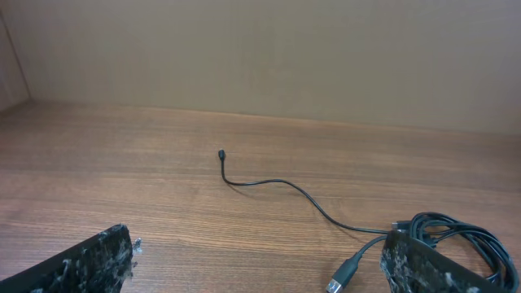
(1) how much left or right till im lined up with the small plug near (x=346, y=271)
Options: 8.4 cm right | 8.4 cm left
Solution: 8.4 cm right
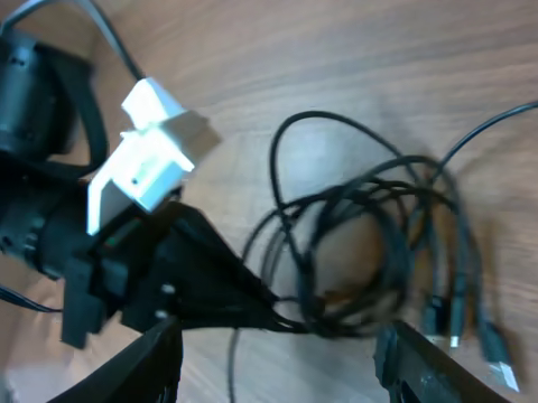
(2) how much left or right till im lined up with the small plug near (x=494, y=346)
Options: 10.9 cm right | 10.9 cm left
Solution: 10.9 cm right
